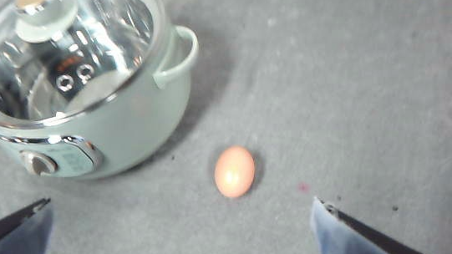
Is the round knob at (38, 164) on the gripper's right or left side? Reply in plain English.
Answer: With the gripper as reference, the round knob at (38, 164) sits to the left.
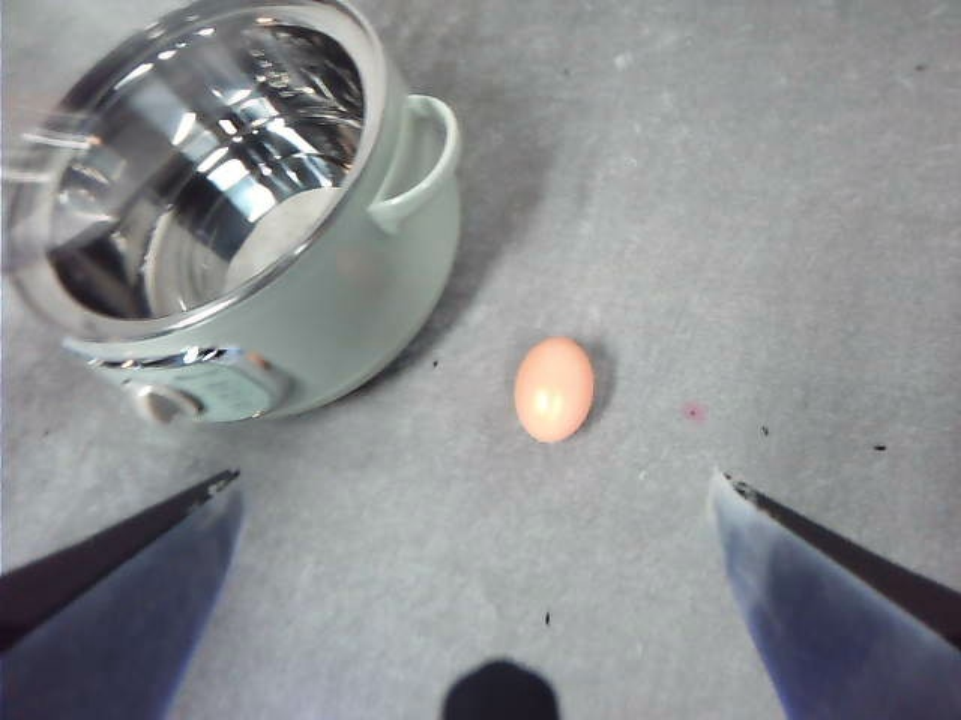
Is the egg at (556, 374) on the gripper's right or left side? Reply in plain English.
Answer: With the gripper as reference, the egg at (556, 374) sits to the right.
